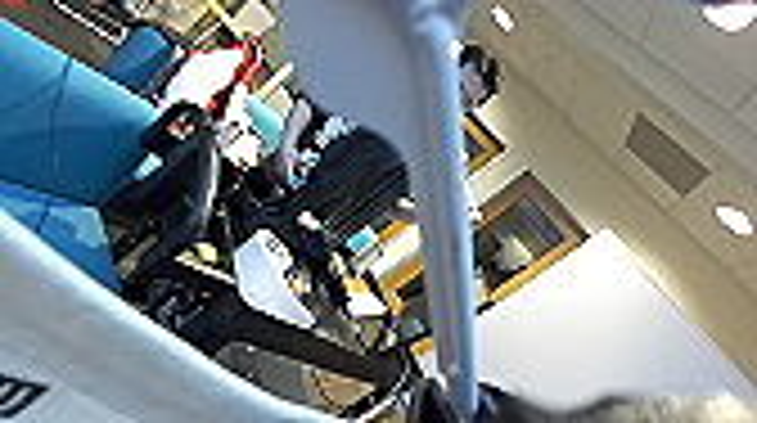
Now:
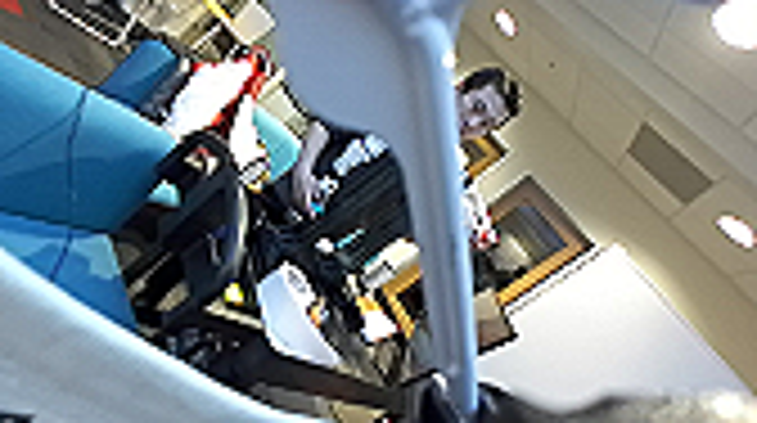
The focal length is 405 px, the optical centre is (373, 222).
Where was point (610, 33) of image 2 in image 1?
[606, 24]
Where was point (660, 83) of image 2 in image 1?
[656, 74]
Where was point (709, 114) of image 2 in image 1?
[705, 105]
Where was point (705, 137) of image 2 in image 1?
[701, 127]
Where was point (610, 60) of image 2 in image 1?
[606, 51]
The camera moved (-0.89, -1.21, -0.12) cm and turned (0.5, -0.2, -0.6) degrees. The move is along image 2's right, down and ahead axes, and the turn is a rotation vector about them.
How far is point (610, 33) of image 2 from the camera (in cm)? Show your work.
In image 1: (606, 24)
Lens distortion: small
Without the rotation = (606, 24) rotated by (-0.5, 0.2, 0.6) degrees = (609, 30)
Shift in y = 30 - 33 = -3 px, too small to triangulate
Estimated depth ≈ 243.8 cm
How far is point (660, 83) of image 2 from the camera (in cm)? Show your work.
In image 1: (656, 74)
Lens distortion: small
Without the rotation = (656, 74) rotated by (-0.5, 0.2, 0.6) degrees = (659, 81)
Shift in y = 81 - 83 = -2 px, too small to triangulate
Estimated depth ≈ 229.6 cm
